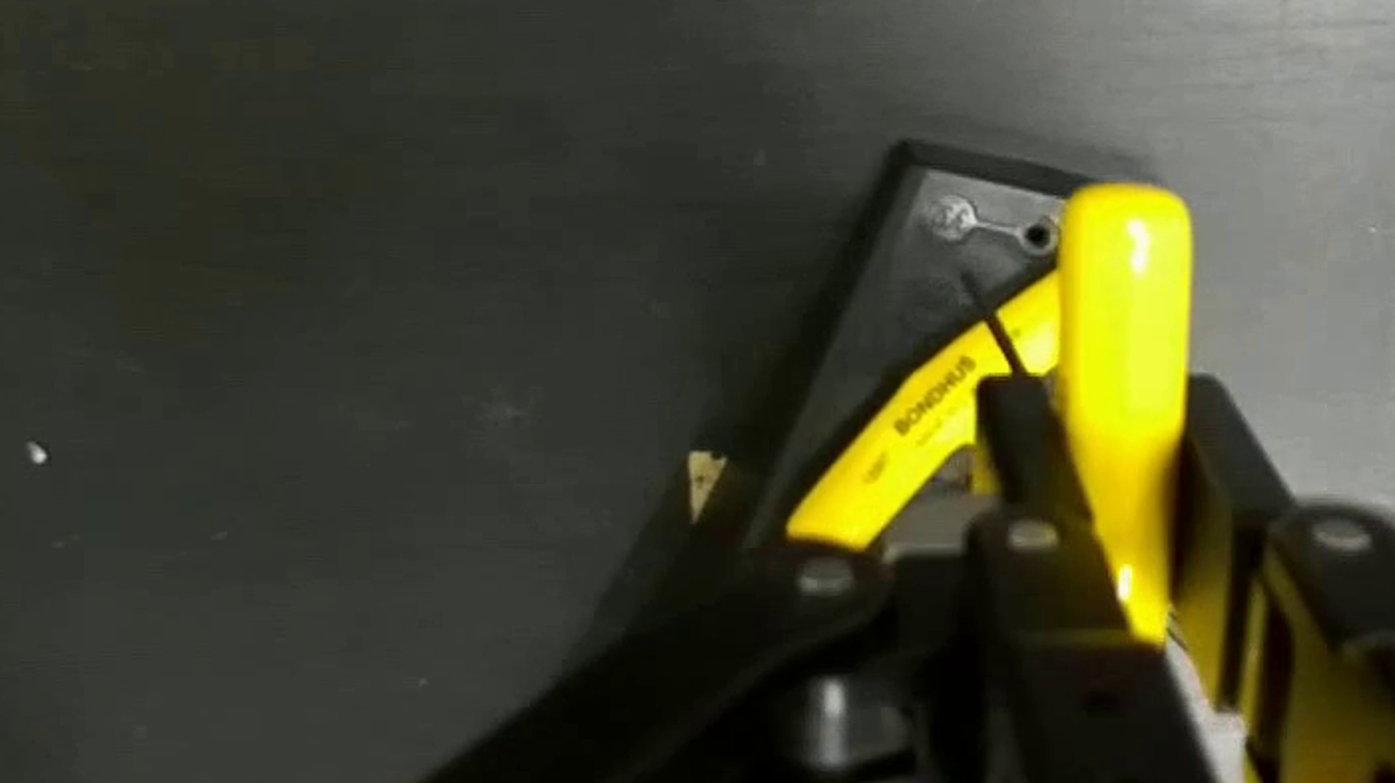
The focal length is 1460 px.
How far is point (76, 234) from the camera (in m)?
0.288
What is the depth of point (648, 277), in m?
0.294
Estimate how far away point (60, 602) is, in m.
0.312
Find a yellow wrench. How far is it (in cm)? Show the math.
Location: (1124, 327)
Opposite edges: (1057, 409), (1182, 416)
Span in pixels = sqrt((1182 - 1057)^2 + (416 - 409)^2) = 125 px
True span ≈ 1.3 cm
Depth = focal length * true span / span in pixels = 1460 * 1.3 / 125 = 15.2 cm
